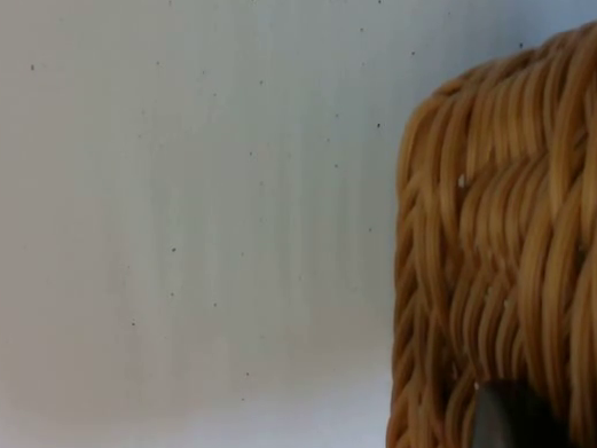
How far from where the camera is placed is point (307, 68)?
246 mm

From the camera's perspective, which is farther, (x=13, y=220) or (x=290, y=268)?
(x=290, y=268)

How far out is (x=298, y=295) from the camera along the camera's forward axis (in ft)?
0.843

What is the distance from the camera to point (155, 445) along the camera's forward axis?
236 mm

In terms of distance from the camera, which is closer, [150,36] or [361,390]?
[150,36]

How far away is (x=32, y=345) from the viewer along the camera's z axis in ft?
0.690

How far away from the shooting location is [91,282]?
217 mm

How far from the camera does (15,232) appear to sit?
0.204 metres

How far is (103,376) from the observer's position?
0.731 feet

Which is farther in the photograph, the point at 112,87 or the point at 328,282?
the point at 328,282

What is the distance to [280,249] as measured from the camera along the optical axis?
0.822ft

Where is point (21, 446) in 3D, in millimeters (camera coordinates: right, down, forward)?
(-83, 67, 212)

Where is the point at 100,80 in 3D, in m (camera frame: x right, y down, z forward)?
(-0.059, -0.043, 0.210)

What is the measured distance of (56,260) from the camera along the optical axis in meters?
0.211

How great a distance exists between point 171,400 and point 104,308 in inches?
1.59

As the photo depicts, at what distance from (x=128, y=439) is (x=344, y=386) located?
8.5cm

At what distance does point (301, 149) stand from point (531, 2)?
12.6cm

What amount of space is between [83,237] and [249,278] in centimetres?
5.9

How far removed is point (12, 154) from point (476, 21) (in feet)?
0.599

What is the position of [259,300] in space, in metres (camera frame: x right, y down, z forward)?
(-0.014, 0.027, 0.249)

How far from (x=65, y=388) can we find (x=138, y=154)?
76mm
